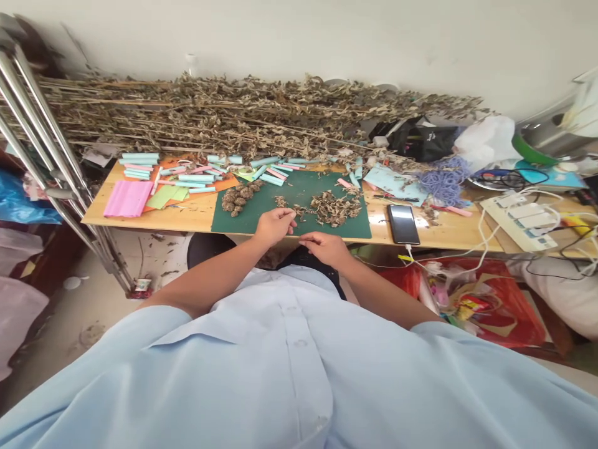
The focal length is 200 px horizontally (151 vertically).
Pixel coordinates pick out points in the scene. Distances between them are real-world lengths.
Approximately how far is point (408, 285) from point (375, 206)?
49.6 cm

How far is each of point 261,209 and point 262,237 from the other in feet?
0.465

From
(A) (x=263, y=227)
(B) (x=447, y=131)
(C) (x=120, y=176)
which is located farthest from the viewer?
(B) (x=447, y=131)

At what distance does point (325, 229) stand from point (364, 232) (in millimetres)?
117

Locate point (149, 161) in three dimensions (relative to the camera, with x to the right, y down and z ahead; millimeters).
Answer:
(-445, -250, 532)

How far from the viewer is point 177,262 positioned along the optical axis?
3.467 feet

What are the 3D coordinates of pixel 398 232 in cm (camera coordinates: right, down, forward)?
(27.9, 3.1, 61.6)

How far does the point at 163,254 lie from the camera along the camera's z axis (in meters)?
1.057

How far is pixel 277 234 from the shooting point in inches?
17.97

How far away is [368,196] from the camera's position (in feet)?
2.183

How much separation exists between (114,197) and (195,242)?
27.5 centimetres

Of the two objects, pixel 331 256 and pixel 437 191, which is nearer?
pixel 331 256

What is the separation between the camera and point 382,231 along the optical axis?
0.621m

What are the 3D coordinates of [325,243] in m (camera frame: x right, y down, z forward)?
(0.061, 0.061, 0.478)

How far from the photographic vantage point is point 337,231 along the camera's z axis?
1.892ft

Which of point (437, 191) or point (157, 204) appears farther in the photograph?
point (437, 191)

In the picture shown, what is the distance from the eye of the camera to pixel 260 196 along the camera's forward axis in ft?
1.866

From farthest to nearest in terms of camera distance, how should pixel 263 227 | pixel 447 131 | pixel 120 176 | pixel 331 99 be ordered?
pixel 447 131 → pixel 331 99 → pixel 120 176 → pixel 263 227

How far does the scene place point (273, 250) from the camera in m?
1.213

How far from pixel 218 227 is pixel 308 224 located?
250 millimetres

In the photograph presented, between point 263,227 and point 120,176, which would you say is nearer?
point 263,227

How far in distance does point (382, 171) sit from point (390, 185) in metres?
0.064

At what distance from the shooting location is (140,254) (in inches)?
40.79
